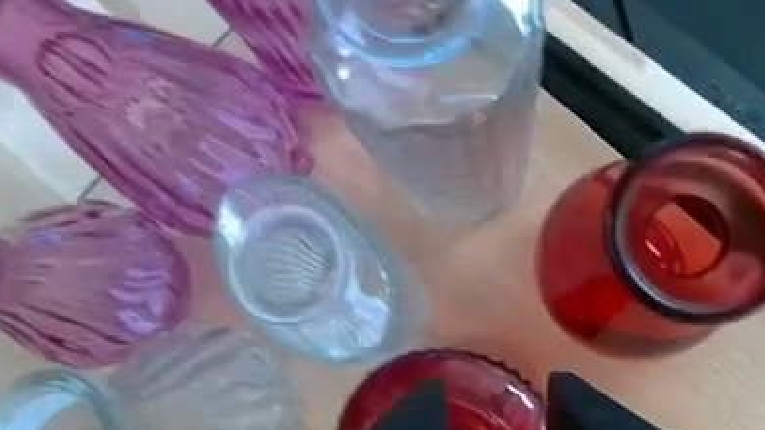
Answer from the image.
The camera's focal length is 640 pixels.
Query: Which way should the gripper move sideways to back away from the pink vase at (75, 279), right or left, from the camera's view?
Result: Right
Query: Copying the photo's arrangement of the red vase at (671, 229) and the pink vase at (75, 279) onto a shelf, which side would the red vase at (671, 229) occupy, left or right?
Result: Right
Query: Would a rightward sideways sweep of the gripper, in the camera's view, be the direction that could clip the red vase at (671, 229)?
Result: Yes
